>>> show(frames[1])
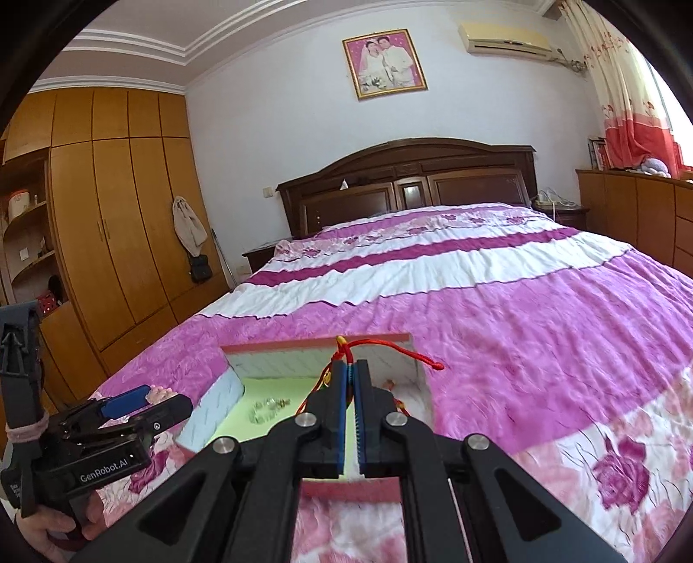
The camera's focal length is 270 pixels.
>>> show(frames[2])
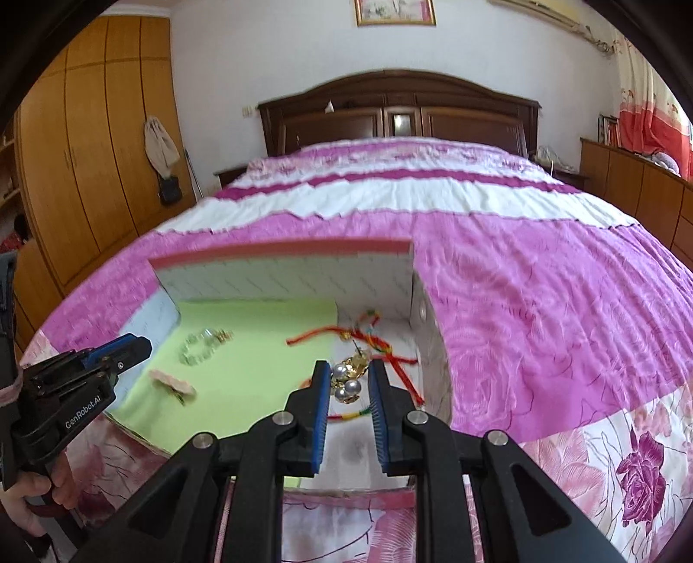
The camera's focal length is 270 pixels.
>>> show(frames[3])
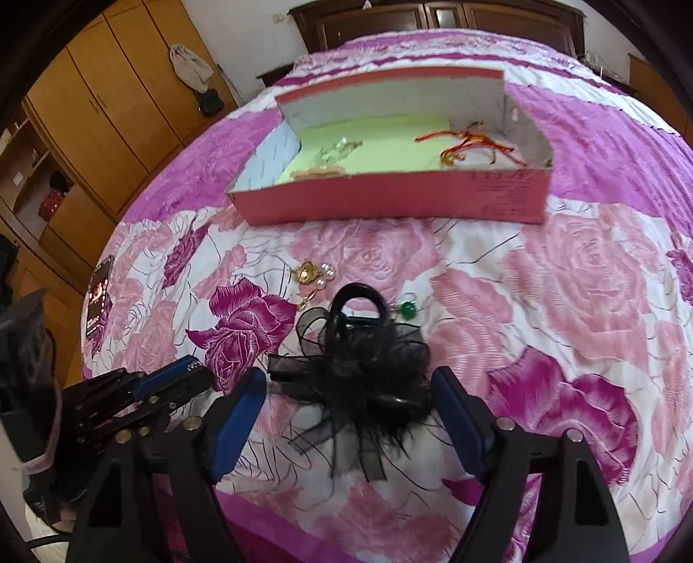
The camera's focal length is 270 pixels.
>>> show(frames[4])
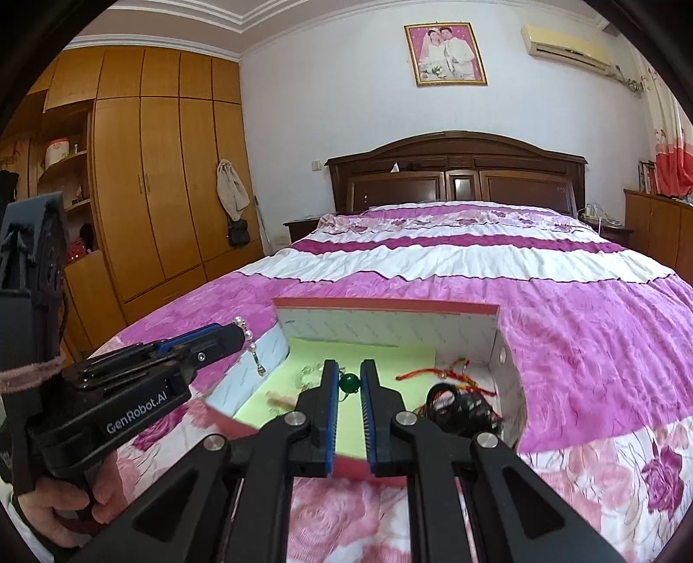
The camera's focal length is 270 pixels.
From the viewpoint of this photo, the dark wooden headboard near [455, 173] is one hundred sixty-one centimetres away.
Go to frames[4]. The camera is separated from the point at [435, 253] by seventy centimetres.
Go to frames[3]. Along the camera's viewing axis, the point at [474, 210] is seventeen centimetres out.
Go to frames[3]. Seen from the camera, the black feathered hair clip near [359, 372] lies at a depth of eleven centimetres.
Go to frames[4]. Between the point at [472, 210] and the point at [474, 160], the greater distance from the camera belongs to the point at [474, 160].
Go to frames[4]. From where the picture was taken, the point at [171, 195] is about one hundred fifty-seven centimetres away.
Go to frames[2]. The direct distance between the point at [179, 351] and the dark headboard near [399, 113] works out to one hundred eighty-three centimetres.
